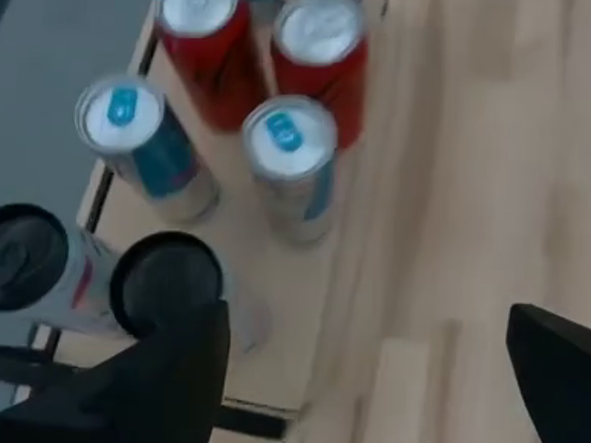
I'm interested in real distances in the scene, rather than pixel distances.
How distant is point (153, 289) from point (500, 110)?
0.378m

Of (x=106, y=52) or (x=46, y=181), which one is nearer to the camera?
(x=46, y=181)

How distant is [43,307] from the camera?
0.240 meters

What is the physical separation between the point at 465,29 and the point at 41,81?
1412 millimetres

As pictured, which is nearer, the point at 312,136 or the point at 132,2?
the point at 312,136

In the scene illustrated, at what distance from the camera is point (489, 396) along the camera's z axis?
15.24 inches

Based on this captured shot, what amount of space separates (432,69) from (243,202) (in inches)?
9.36

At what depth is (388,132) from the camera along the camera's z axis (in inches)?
18.55

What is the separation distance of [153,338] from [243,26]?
0.970 ft

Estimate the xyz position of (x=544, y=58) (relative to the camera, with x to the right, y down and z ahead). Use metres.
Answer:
(0.250, -0.164, 0.482)

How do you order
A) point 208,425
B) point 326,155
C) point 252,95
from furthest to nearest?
point 252,95 → point 326,155 → point 208,425

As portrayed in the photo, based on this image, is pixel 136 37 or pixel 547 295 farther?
pixel 136 37

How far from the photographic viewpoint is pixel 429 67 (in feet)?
1.608

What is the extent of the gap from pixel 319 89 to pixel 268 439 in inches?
10.74

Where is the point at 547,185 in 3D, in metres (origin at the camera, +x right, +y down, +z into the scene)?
(0.233, -0.033, 0.439)

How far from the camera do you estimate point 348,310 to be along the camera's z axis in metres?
0.421

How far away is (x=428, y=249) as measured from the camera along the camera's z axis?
43.1 cm

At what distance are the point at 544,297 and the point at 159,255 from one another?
32.9cm

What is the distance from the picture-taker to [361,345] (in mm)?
411

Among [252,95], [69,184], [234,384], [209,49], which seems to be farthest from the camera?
[69,184]

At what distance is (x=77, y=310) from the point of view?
0.255 m

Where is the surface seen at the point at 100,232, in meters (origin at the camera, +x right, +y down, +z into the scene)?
(-0.158, 0.010, 0.415)

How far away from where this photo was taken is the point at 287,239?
38.6 centimetres
